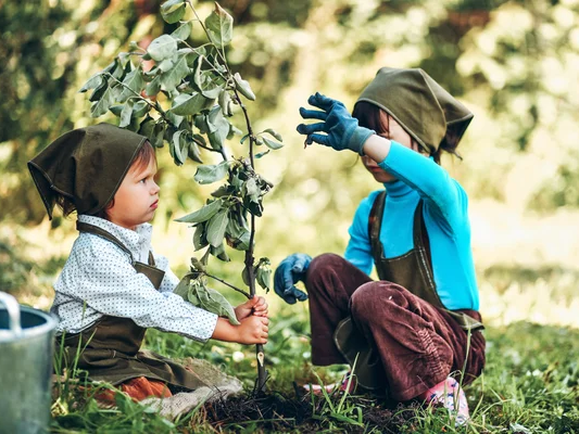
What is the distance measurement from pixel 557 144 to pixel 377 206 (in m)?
4.80

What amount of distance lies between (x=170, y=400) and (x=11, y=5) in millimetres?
3498

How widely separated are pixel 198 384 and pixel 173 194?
10.0ft

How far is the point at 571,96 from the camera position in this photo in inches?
280

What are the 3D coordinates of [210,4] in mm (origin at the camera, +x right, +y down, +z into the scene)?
(-538, -1440, 5327)

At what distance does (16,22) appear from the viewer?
15.7 feet

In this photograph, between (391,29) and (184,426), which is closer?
(184,426)

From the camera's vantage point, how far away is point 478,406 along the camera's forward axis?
2.45 metres

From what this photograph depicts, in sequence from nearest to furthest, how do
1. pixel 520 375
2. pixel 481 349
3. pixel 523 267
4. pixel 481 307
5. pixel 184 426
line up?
pixel 184 426, pixel 481 349, pixel 520 375, pixel 481 307, pixel 523 267

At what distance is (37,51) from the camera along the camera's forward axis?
16.2 ft

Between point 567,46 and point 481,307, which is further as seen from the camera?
point 567,46

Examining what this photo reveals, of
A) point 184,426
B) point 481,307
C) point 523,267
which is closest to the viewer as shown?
point 184,426

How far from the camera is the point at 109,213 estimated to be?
7.67 feet

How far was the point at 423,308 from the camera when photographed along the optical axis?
2.44 metres

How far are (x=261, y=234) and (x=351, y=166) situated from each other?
1.17 metres

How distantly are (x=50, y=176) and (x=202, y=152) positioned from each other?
3240 millimetres

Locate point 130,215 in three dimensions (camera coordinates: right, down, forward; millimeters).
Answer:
(-471, -5, 2335)

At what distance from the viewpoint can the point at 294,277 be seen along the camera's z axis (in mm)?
2697

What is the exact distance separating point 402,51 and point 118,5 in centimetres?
270

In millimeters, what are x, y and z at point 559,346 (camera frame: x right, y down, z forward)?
(1268, 609, 3654)

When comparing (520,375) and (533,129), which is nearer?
(520,375)

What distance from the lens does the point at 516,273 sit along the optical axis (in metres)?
5.40

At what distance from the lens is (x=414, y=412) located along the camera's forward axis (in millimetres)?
2303
